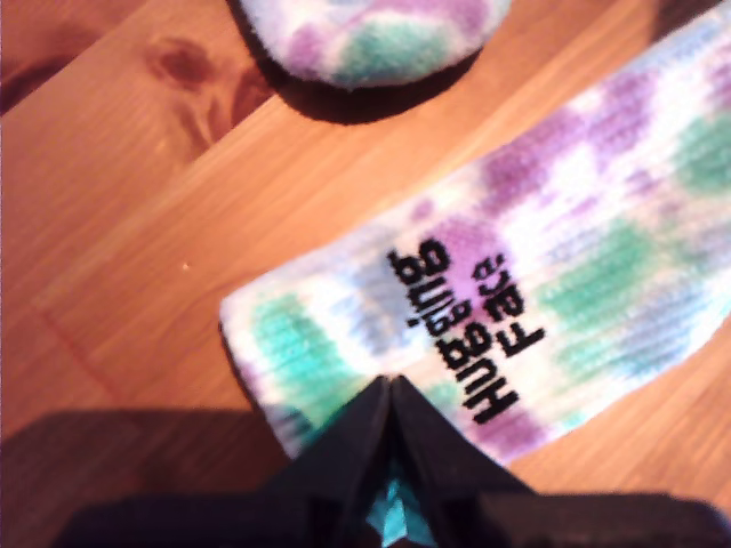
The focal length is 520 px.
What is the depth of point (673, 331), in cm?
12.3
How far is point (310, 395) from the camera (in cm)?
11.9
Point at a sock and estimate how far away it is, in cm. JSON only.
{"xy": [554, 274], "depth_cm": 12.5}
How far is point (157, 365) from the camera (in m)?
0.12
